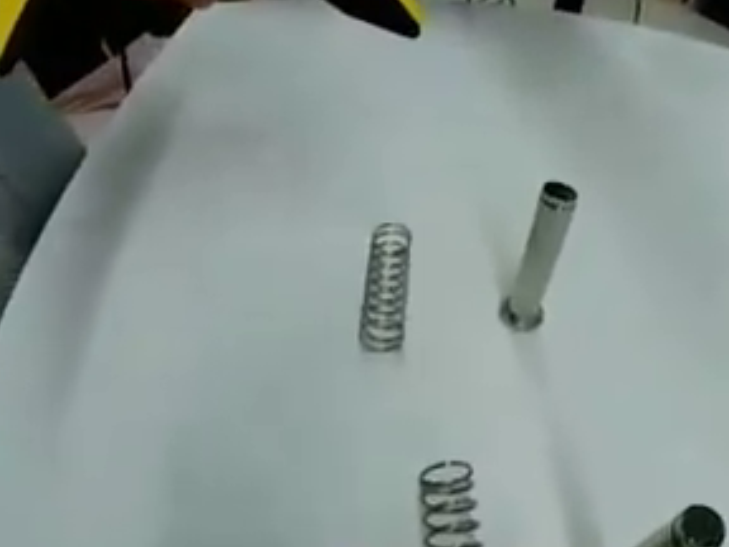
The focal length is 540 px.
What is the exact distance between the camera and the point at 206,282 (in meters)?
0.207

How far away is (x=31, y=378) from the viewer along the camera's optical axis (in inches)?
6.77

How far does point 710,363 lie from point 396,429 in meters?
0.128

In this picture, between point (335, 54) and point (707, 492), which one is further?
point (335, 54)

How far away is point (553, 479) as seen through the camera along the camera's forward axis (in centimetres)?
14.6

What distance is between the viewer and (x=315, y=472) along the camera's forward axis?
0.150 m

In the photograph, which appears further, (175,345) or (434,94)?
(434,94)

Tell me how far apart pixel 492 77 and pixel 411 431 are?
28.6 centimetres

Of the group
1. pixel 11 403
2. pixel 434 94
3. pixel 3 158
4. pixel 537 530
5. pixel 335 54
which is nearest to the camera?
pixel 537 530

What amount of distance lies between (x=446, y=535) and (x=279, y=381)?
0.074 m

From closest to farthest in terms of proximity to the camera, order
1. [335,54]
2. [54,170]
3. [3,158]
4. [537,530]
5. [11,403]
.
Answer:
[537,530] < [11,403] < [3,158] < [54,170] < [335,54]

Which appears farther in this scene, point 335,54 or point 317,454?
point 335,54

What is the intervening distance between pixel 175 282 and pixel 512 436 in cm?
14.0

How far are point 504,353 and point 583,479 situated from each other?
53 mm

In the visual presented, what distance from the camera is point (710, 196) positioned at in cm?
26.7

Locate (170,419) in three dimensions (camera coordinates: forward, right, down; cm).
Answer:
(16.2, -6.4, 4.5)

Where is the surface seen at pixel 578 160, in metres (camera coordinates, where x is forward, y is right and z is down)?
(0.280, 0.118, -0.066)

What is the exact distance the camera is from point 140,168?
270 mm

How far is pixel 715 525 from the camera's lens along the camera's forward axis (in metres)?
0.078

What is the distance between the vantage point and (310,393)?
0.557 ft

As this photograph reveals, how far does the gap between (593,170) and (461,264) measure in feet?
0.382

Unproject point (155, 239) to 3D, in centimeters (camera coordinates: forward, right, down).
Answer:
(22.6, -9.3, -1.7)

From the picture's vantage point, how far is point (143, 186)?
10.11 inches
